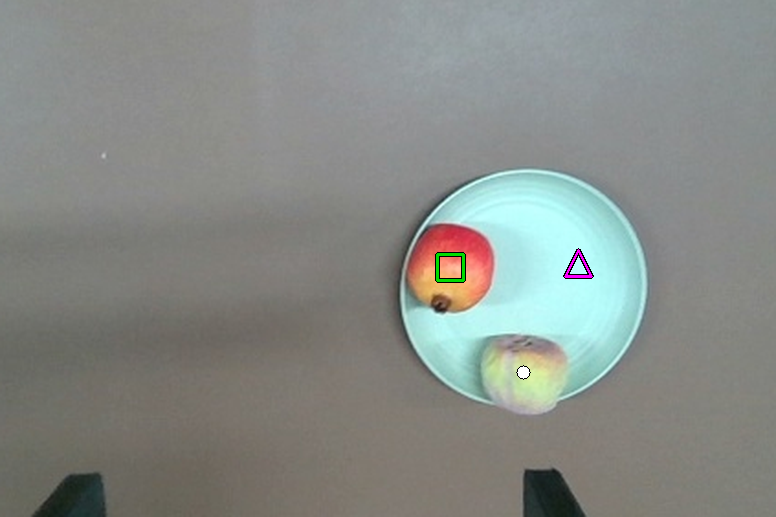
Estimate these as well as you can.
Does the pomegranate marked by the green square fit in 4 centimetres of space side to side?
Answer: Nope.
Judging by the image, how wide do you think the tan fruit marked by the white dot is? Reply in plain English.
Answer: Something like 7.6 centimetres.
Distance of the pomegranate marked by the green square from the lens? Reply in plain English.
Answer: Roughly 57.9 centimetres.
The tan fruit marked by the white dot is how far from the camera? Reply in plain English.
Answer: Around 61.0 centimetres.
